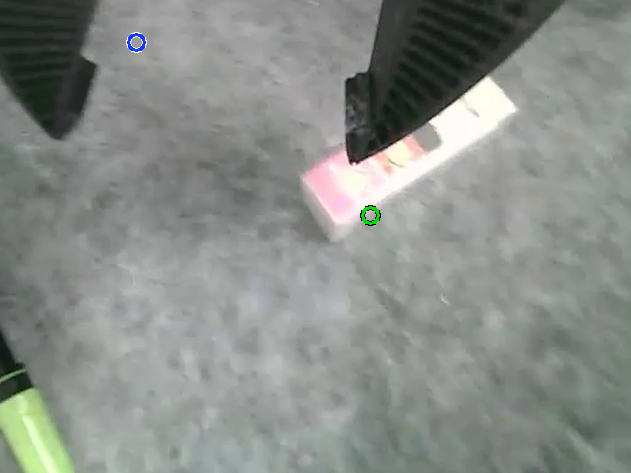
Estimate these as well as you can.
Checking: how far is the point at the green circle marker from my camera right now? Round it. Approx. 15 cm.
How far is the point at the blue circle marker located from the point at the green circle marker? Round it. Approx. 9 cm.
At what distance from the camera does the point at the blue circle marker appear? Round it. Approx. 17 cm.
